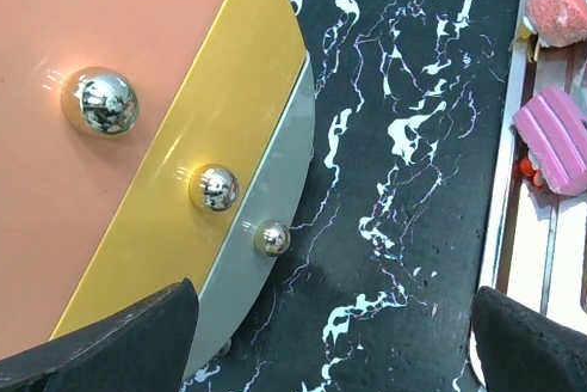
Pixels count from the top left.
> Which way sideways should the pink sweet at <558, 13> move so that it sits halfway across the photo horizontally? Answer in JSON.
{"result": "left"}
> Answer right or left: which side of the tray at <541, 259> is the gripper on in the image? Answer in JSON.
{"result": "left"}
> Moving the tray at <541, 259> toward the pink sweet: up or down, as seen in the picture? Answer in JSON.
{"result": "up"}
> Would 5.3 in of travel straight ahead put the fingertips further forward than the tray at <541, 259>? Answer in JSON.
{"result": true}
